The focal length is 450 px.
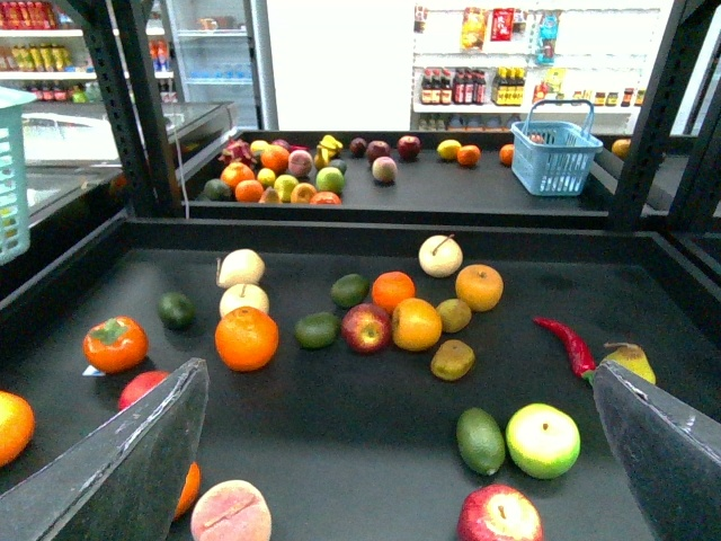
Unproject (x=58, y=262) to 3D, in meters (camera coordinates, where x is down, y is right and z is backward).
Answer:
(-0.027, -0.586, -0.860)

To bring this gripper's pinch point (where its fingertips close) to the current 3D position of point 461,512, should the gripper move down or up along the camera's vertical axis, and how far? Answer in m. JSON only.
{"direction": "down", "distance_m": 0.225}

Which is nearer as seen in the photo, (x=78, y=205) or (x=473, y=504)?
(x=473, y=504)

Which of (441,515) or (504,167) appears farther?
(504,167)

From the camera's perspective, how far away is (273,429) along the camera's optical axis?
619 mm

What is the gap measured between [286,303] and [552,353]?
486mm

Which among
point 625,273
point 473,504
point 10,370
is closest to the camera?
point 473,504

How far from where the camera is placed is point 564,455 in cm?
51.0

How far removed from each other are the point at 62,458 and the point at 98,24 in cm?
105.0

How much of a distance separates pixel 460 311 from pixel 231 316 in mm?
374

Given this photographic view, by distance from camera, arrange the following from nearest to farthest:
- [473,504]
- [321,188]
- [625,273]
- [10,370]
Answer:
[473,504] → [10,370] → [625,273] → [321,188]

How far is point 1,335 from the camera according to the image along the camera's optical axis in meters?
0.71

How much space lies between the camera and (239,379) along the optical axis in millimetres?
701

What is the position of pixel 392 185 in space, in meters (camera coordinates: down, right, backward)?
(-0.280, 0.098, -1.391)

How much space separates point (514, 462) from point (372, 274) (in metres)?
0.50

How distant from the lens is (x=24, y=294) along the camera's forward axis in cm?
76.3

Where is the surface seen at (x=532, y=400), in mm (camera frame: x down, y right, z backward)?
(181, 249, -648)

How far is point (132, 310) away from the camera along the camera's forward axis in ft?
2.82

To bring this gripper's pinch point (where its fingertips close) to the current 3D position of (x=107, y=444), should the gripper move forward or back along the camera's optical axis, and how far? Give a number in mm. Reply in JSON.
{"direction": "back", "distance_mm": 28}

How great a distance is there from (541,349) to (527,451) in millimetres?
262

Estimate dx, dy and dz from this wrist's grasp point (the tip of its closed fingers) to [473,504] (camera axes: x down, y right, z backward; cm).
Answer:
(21.2, 10.8, -35.7)

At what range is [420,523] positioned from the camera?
50.2cm

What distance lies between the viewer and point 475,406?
0.64m

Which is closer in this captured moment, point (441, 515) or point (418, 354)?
point (441, 515)

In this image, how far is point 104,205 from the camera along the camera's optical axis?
108.8 cm

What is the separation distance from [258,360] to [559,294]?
0.59 m

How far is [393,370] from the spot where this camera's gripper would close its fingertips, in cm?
62.7
